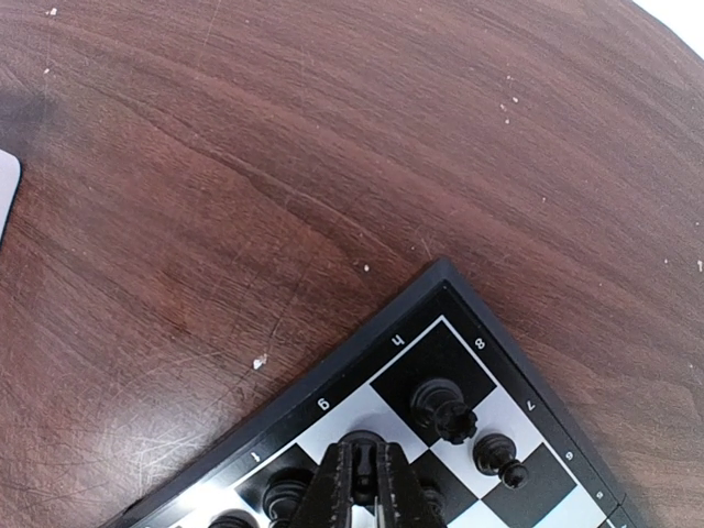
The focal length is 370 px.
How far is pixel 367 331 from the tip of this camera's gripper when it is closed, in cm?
4.1

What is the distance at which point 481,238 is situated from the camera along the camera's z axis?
0.138 metres

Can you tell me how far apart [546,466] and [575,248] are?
0.090m

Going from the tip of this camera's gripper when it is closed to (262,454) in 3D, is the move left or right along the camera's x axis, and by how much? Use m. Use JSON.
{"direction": "left", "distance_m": 0.034}

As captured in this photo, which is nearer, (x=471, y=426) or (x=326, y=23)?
(x=471, y=426)

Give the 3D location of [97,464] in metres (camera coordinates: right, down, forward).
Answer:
(-0.117, 0.091, 0.122)

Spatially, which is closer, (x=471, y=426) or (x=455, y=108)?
(x=471, y=426)

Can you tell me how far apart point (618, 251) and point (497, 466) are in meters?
0.108

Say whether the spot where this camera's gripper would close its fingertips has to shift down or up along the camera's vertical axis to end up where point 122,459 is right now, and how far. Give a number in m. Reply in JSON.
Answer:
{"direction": "down", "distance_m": 0.031}

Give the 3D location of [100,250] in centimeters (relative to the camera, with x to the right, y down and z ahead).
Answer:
(-10.8, -0.5, 13.2)

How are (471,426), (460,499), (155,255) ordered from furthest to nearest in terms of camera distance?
1. (155,255)
2. (460,499)
3. (471,426)

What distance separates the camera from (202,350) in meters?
0.130

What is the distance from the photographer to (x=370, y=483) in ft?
0.273

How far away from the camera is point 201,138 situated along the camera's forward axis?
0.138 meters

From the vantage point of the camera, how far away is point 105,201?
0.134 metres

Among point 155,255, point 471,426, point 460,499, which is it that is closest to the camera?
point 471,426

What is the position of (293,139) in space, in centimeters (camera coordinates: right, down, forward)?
(-2.5, -4.8, 13.9)

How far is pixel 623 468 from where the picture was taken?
130mm

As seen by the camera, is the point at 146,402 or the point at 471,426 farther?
the point at 146,402

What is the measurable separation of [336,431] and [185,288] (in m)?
0.076

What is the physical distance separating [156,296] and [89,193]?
60 mm

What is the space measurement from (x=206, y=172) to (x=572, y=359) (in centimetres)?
16.8

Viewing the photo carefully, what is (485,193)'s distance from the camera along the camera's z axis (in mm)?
140

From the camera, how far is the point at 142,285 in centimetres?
13.1

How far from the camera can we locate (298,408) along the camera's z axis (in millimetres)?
114

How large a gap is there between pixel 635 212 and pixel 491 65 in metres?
0.097

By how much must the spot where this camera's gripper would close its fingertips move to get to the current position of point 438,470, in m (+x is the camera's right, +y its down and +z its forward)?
(0.026, 0.017, 0.021)
